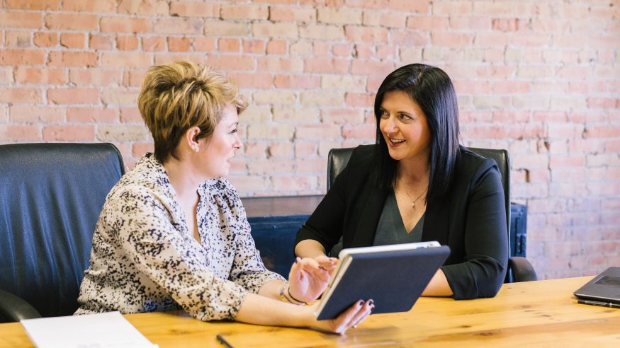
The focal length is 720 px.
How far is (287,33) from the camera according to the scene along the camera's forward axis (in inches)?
122

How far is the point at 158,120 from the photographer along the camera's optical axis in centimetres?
166

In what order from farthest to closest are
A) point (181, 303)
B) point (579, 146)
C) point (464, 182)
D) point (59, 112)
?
point (579, 146)
point (59, 112)
point (464, 182)
point (181, 303)

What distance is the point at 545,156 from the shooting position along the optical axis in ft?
11.8

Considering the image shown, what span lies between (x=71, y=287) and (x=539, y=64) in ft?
8.25

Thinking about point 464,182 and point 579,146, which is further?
point 579,146

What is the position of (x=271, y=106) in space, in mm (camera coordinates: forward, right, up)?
(3113, -169, 294)

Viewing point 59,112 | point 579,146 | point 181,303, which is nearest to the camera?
point 181,303

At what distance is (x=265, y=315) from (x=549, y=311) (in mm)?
654

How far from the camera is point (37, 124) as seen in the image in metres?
2.81

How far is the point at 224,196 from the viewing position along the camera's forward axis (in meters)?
1.87

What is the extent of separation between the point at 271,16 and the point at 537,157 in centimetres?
152

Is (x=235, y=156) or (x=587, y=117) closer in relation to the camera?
(x=235, y=156)

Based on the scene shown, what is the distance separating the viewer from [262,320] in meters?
1.46

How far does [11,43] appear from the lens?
8.97 feet

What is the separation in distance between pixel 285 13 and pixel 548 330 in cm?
198

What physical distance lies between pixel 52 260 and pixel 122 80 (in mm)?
1107

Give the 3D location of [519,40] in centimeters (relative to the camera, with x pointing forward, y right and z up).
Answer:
(349, 102, 65)

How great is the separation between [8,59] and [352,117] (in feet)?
4.74

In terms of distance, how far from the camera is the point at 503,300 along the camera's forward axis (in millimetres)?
1722

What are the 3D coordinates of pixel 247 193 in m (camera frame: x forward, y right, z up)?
(3.12, -0.27, -0.08)

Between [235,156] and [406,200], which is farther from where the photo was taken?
[235,156]

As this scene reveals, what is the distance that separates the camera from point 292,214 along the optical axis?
269 cm
